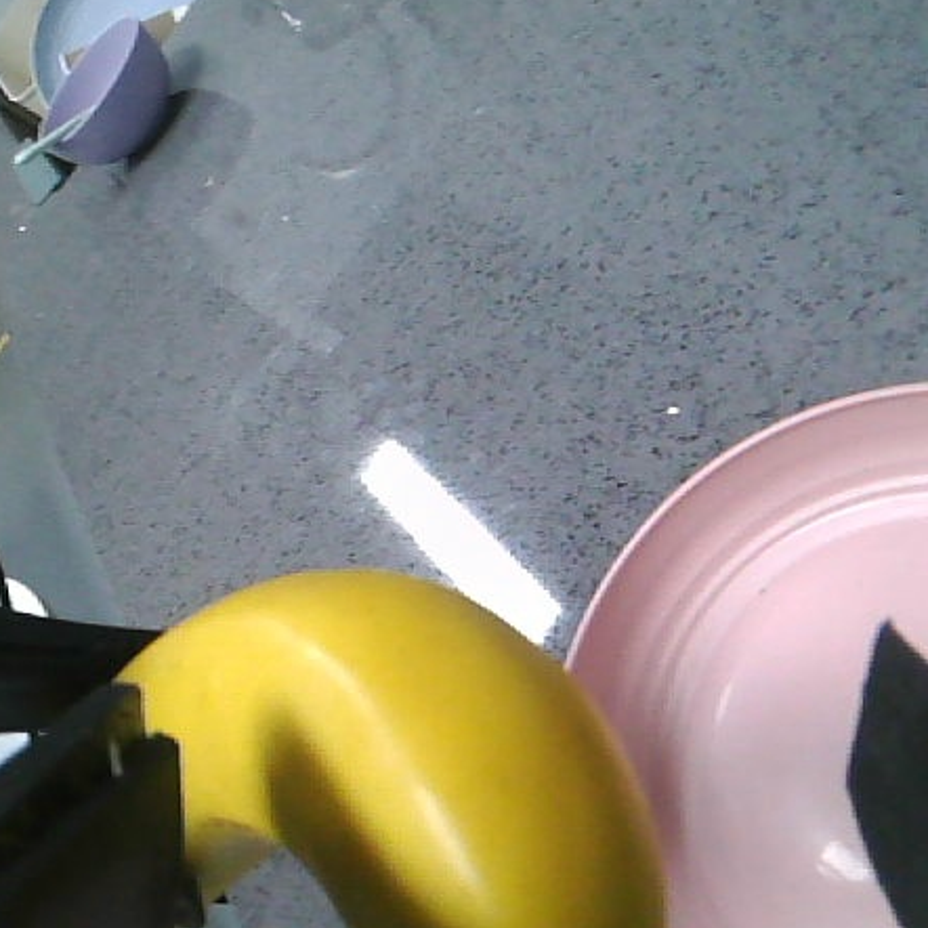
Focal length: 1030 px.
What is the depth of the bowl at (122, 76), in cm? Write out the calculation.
Actual span ≈ 11.6 cm
Edges: (66, 156), (159, 47)
Span in the image = √((159 - 66)² + (156 - 47)²) = 143 px
Depth = focal length × actual span / span in the image = 1030 × 11.6 / 143 = 83.6 cm
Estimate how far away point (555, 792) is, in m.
0.105
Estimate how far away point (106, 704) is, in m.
0.105
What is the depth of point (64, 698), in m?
0.198
